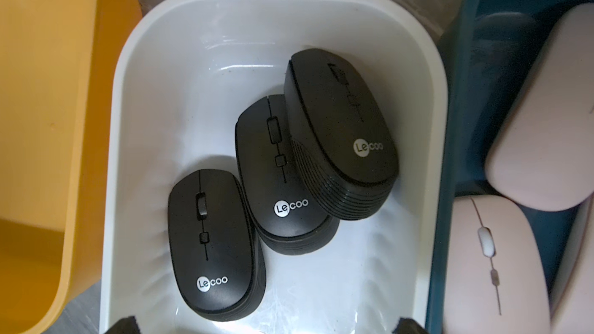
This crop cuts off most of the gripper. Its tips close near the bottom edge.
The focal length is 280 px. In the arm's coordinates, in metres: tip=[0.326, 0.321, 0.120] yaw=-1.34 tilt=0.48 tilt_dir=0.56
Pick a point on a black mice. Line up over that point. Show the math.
Black mice: at (295, 225)
Spot straight below the gripper: (280, 254)
Offset right in the image ≈ 0.010 m
Offset up in the image ≈ 0.019 m
Image right, in the arm's axes = (cos(yaw), sin(yaw)) = (cos(-1.34), sin(-1.34)) = (0.229, -0.973)
Image up, in the arm's axes = (-sin(yaw), cos(yaw)) = (0.973, 0.229)
Move = offset right × image right + offset up × image up = 0.010 × (0.229, -0.973) + 0.019 × (0.973, 0.229) = (0.021, -0.005) m
Goal = tip + move = (0.326, 0.321) + (0.021, -0.005) = (0.347, 0.316) m
Length of the move = √(0.021² + (-0.005)²) = 0.022 m
Lined up already (within 0.02 m)? 0.022 ≥ 0.02, so no
